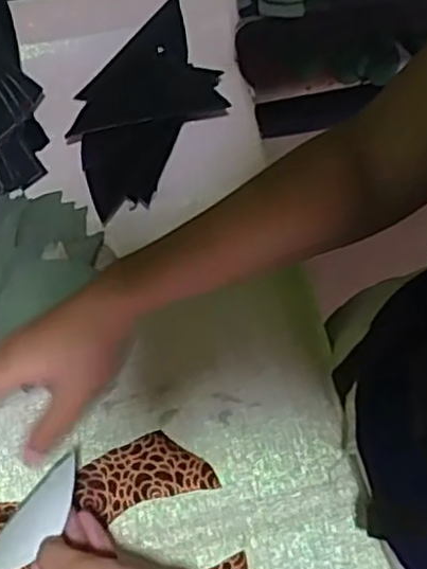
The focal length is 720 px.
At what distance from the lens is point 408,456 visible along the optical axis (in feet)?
1.47

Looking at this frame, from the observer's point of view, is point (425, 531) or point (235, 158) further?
point (235, 158)

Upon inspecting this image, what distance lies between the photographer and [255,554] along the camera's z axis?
0.54 m

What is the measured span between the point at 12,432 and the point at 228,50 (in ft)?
1.31

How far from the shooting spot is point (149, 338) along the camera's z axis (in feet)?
1.88

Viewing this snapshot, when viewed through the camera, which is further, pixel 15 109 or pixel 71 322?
pixel 15 109

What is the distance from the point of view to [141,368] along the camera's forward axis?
567mm

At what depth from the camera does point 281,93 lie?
4.274 feet

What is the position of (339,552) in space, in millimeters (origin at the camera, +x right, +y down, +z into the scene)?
(89, 191, 545)

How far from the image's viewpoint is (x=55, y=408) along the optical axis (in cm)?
43.5

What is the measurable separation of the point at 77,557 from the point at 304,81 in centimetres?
104.6

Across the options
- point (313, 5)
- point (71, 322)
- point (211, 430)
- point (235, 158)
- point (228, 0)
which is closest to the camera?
point (71, 322)

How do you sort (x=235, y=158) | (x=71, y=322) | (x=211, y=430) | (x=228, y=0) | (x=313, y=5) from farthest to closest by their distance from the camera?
(x=313, y=5) → (x=228, y=0) → (x=235, y=158) → (x=211, y=430) → (x=71, y=322)

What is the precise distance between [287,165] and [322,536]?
27.3 centimetres

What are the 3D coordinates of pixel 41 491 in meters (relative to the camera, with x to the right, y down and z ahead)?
(-0.114, 0.136, 0.479)

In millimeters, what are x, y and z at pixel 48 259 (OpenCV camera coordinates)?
(-130, -20, 557)

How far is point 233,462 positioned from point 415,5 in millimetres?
676

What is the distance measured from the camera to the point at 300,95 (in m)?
1.33

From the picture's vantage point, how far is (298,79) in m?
1.28

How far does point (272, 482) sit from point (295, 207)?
222mm

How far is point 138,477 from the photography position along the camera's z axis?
0.54 metres

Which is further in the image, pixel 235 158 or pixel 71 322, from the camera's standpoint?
pixel 235 158

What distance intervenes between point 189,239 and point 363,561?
270 mm
